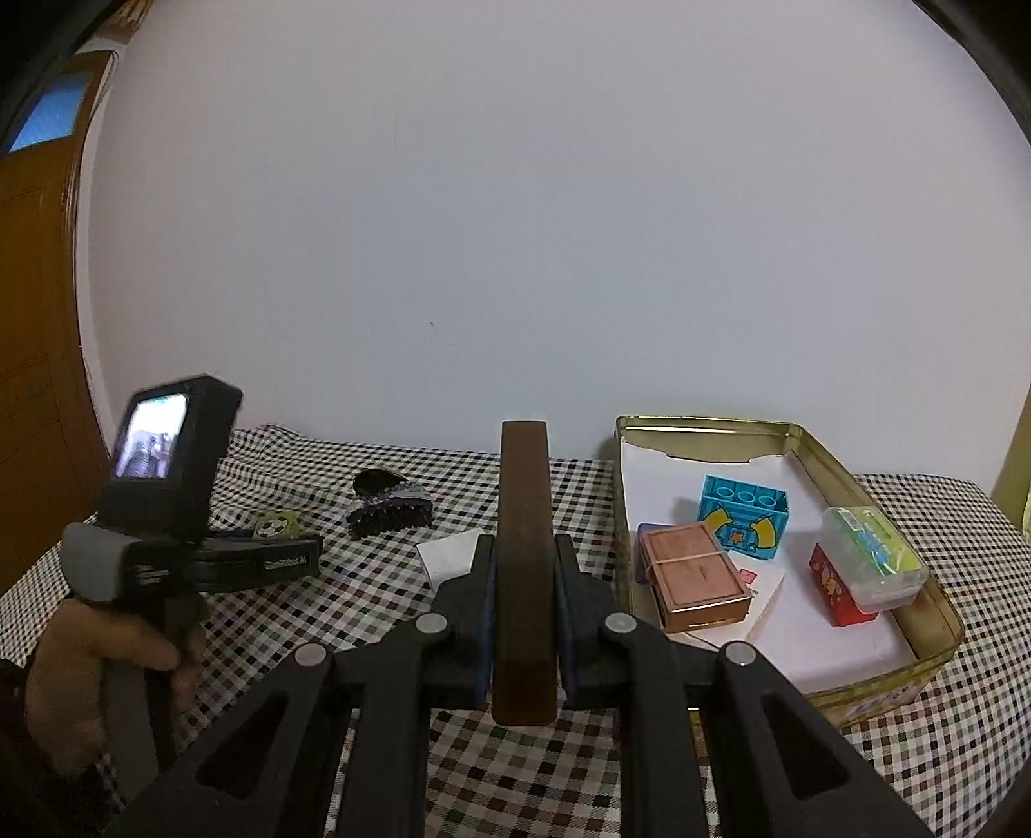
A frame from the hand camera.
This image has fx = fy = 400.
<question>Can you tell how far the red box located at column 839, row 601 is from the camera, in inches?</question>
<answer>Approx. 6.3 in.</answer>
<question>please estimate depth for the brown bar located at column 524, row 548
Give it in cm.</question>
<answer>Approx. 9.5 cm.</answer>
